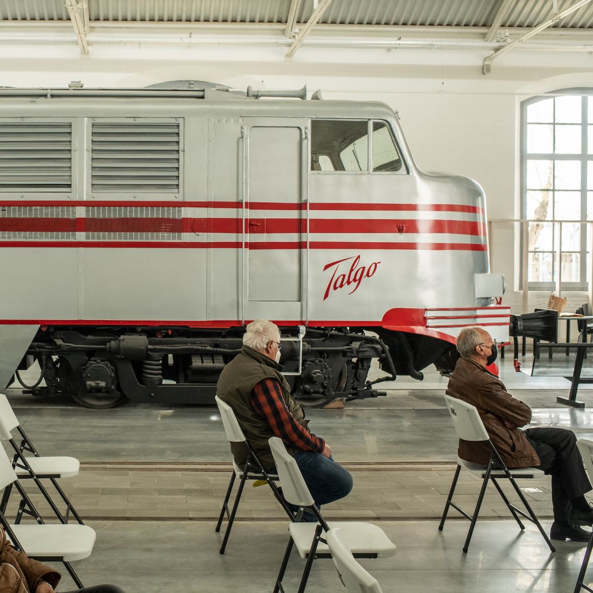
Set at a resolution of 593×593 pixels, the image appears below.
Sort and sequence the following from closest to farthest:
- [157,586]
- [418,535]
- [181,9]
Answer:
[157,586] → [418,535] → [181,9]

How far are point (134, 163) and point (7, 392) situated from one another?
3348mm

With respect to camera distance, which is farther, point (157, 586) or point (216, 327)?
point (216, 327)

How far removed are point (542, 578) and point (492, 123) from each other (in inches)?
452

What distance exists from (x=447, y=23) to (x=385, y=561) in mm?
11498

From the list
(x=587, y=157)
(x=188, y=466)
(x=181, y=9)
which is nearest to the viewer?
(x=188, y=466)

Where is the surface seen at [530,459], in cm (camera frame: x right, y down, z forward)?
(125, 87, 371)

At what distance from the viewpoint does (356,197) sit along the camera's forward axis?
7.02 meters

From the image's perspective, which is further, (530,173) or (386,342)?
(530,173)

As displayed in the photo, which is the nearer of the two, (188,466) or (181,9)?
(188,466)

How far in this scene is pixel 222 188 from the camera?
22.7 ft

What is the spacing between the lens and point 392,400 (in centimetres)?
839

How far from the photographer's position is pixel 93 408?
24.2 ft

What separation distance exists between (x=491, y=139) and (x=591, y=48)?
2.37 meters

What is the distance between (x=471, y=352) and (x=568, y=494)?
0.90 m

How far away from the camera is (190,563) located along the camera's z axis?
336 cm

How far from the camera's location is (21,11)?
39.4ft

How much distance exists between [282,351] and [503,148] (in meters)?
8.45

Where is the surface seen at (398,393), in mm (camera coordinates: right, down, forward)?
(1318, 1254, 8984)

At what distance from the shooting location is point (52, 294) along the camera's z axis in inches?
274

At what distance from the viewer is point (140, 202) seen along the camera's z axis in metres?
6.93

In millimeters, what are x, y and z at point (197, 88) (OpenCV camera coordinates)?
(-1049, -2206, 7352)

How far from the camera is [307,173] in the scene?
22.8 feet
